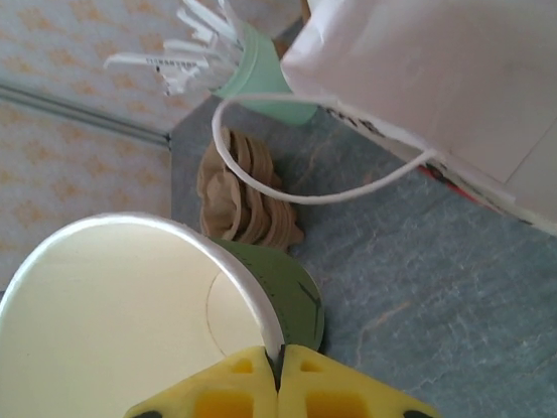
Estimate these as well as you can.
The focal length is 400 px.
Measured from the camera, the closer of the surface at (310, 142) and the surface at (99, 42) is the surface at (310, 142).
From the camera's viewpoint, the farther of the surface at (552, 201) and the surface at (246, 155) is the surface at (246, 155).
Seen from the camera, the surface at (125, 100) lies at a depth of 92.2 cm.
From the camera's viewpoint, the closer of the surface at (368, 416) and the surface at (366, 320) is the surface at (368, 416).
The actual distance between the surface at (310, 142) and the surface at (125, 100) is close to 52.9 cm.
